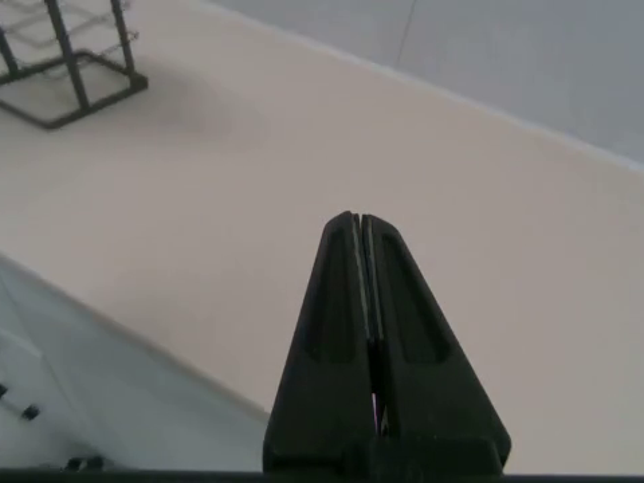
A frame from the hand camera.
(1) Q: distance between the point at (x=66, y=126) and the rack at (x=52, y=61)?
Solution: Roughly 11.8 cm.
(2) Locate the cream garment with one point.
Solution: No cream garment in this image.
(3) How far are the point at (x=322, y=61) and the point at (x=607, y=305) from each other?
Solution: Roughly 45.6 cm.
